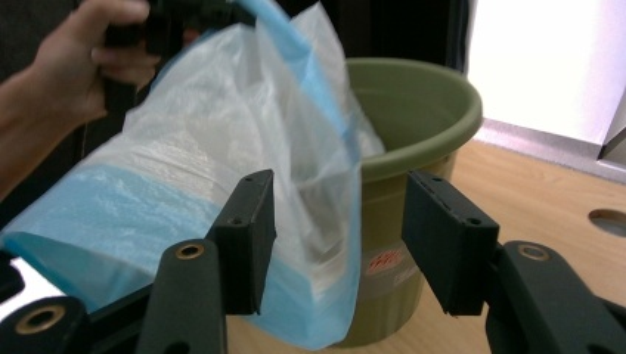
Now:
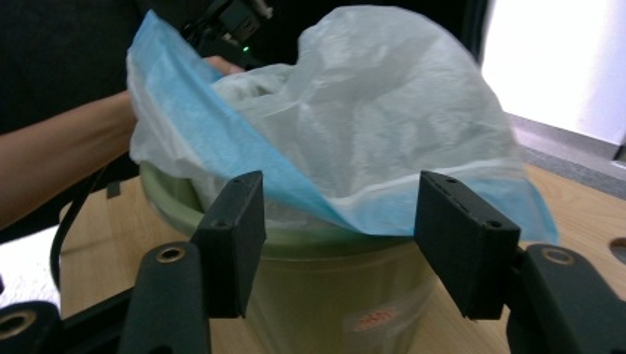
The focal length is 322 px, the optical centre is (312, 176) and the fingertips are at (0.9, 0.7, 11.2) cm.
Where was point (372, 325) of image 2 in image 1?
[381, 268]
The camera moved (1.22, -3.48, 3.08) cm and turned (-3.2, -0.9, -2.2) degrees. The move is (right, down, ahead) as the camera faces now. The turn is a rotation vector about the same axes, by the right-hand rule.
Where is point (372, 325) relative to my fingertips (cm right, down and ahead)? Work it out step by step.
In image 1: (381, 268)
Lens distortion: small
Without the rotation = (381, 268) rotated by (3.2, 0.9, 2.2) degrees = (382, 252)
Shift in y = 252 − 325 = -73 px
Pixels from centre = 252 − 176 = 76 px
Depth = (focal length × move down − pixels from centre × move ahead) ÷ shift = (322 × (-3.48) − 76 × 3.08) ÷ (-73) = (-1120.56 − 234.08) ÷ (-73) = -1354.64 ÷ (-73) = 18.6 cm
Right of the camera = (x − centre x) × depth ÷ focal length = (372 − 312) × 18.6 ÷ 322 = 3.5 cm
Down from the camera = (y − centre y) × depth ÷ focal length = (325 − 176) × 18.6 ÷ 322 = 8.6 cm
Offset = (right, down, depth) − fingertips = (3.5, 8.6, 18.6) − (0.9, 0.7, 11.2) = (2.6, 7.9, 7.4) cm
If I closed now, would that point be between the fingertips? no
